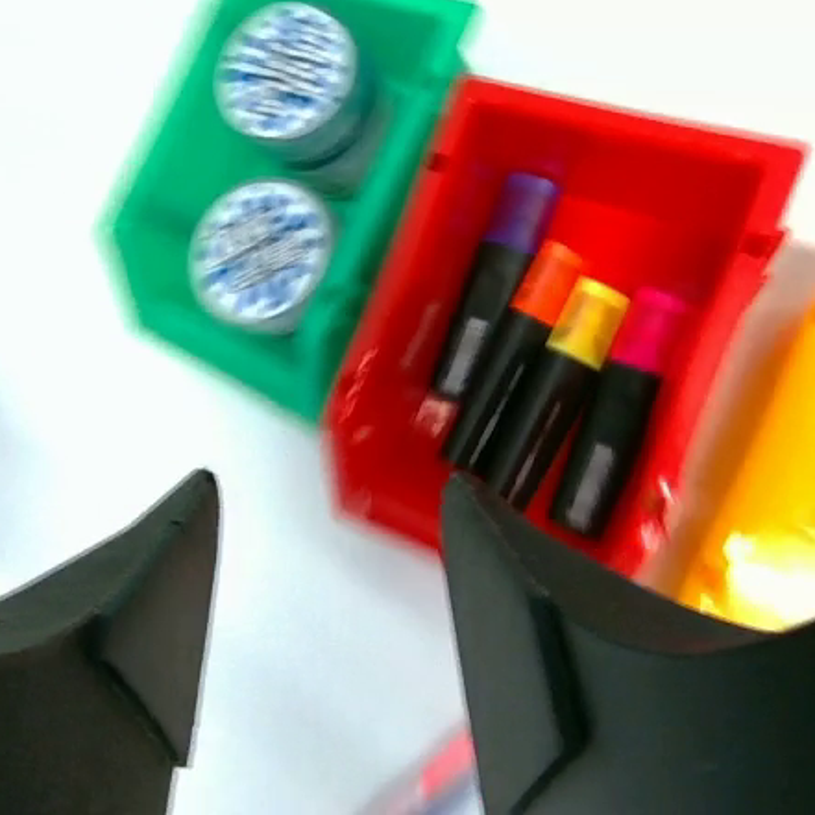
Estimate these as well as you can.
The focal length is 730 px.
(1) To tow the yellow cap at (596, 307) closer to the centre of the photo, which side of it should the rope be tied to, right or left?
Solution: Left
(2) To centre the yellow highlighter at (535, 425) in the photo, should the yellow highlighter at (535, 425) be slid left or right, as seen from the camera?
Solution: Left
